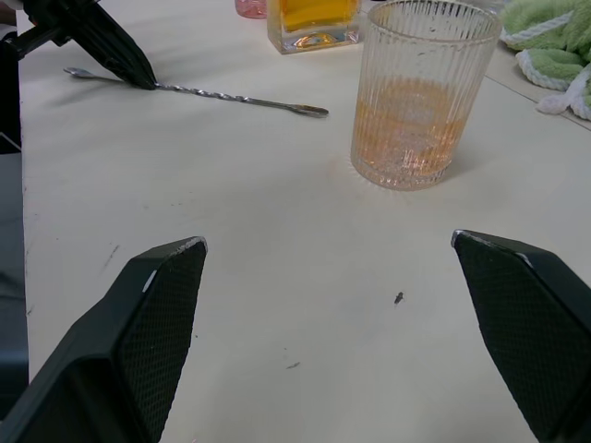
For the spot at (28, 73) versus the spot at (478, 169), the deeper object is the spot at (28, 73).
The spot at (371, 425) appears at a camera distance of 5 inches.
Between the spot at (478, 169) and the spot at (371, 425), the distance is 7 inches.
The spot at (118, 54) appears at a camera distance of 12 inches.
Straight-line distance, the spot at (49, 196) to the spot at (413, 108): 9 inches.
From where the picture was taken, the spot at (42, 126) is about 11 inches away.
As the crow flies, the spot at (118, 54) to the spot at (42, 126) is 3 inches.
